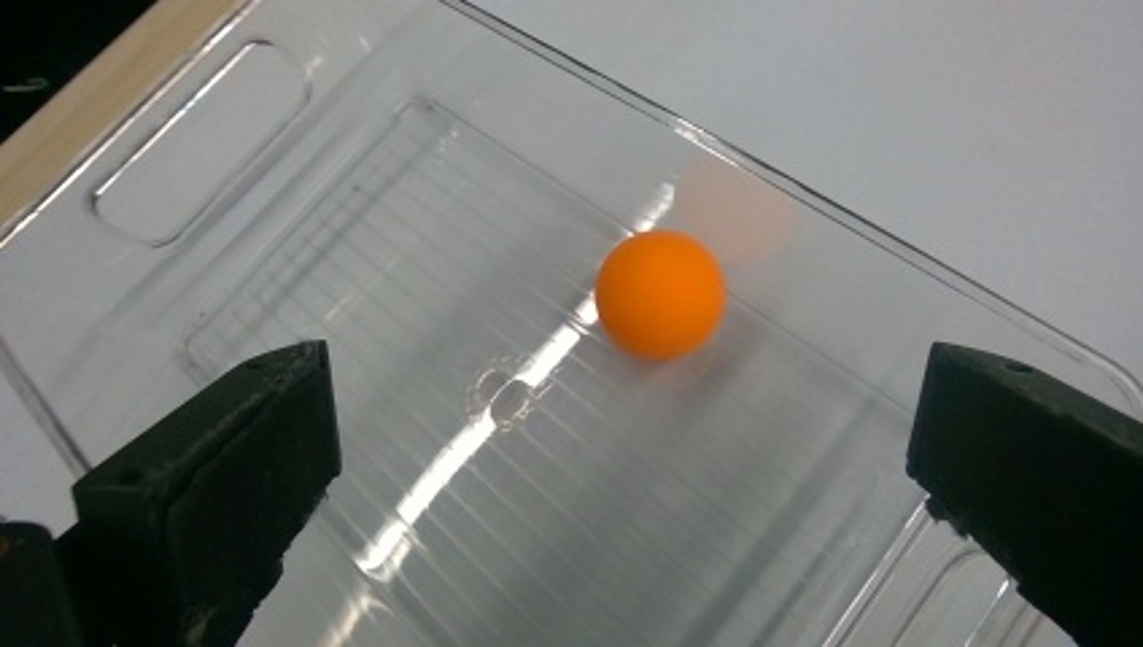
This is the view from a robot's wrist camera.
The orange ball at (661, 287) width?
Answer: Around 3.9 centimetres, I'd say.
